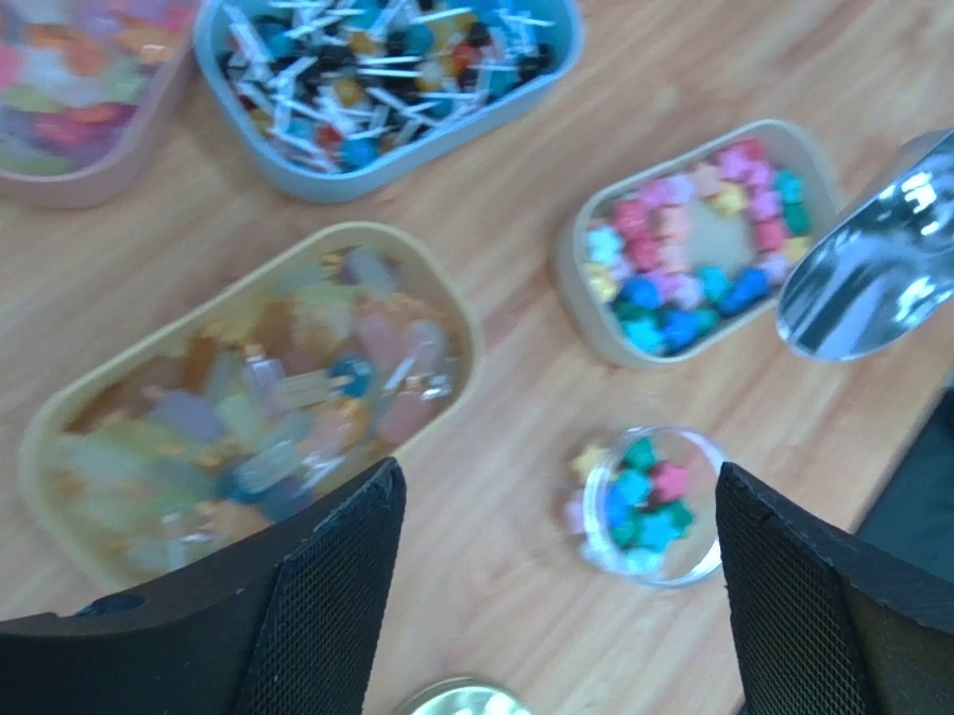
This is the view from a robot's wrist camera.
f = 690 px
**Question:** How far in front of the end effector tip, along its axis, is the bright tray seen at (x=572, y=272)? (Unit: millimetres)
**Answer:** 206 millimetres

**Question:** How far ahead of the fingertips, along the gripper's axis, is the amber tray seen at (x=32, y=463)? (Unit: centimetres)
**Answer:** 7.0 centimetres

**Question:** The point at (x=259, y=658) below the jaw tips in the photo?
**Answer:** yes

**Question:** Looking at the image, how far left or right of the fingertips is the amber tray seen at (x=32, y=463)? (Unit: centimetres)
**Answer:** left: 21.2 centimetres

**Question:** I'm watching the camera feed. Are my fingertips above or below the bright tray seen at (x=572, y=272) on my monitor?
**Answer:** below

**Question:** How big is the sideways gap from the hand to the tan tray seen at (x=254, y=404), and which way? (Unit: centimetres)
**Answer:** left: 14.1 centimetres

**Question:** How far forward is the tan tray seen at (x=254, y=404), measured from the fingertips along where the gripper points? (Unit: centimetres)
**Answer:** 11.4 centimetres

